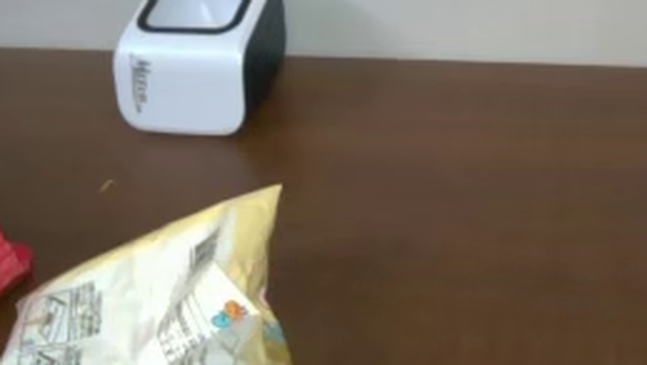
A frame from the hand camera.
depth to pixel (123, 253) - 38.3 centimeters
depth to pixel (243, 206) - 36.9 centimeters
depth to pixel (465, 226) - 43.6 centimeters
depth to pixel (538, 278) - 39.1 centimeters
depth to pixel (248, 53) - 53.6 centimeters
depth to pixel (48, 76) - 67.2 centimeters
